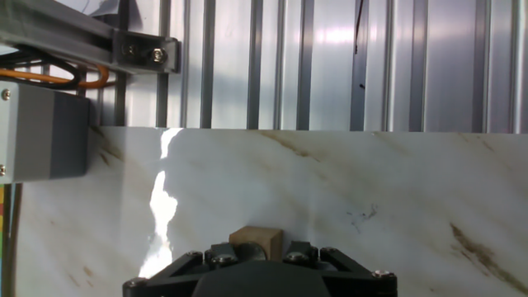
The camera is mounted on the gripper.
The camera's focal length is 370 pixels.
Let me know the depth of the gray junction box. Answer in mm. ~282 millimetres.
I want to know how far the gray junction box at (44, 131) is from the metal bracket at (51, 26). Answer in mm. ~89 millimetres.
